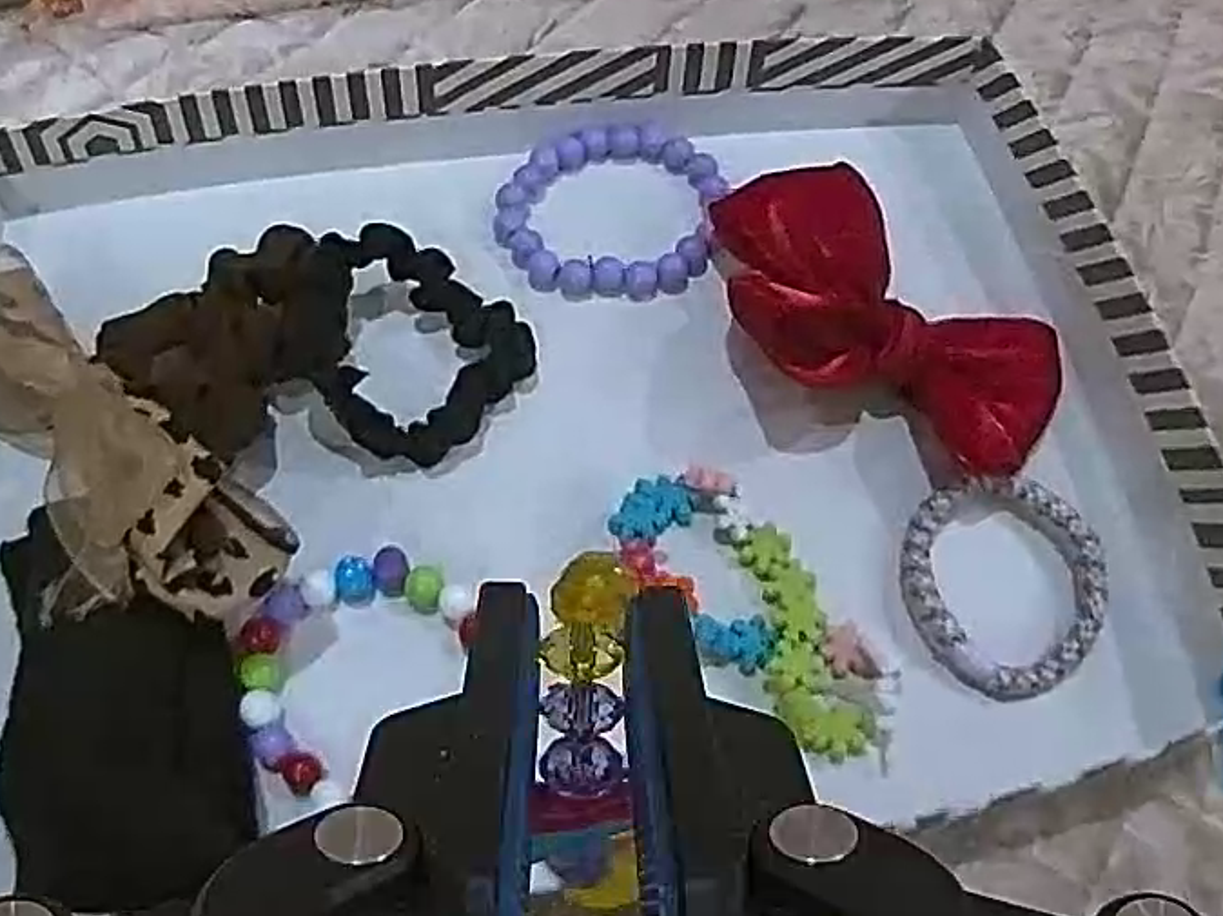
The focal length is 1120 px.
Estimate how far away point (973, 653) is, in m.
0.251
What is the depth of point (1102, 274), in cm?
29.3
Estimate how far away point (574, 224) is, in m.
0.328
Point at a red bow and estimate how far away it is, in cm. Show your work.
Position in the image: (813, 305)
Opposite edges: (726, 196), (1035, 443)
Span in the image = √((1035 − 726)² + (443 − 196)²) = 396 px
Actual span ≈ 10.7 cm
Depth = focal length × actual span ÷ span in the image = 1120 × 10.7 ÷ 396 = 30.3 cm
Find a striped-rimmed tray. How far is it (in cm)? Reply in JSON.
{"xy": [127, 198], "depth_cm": 32.8}
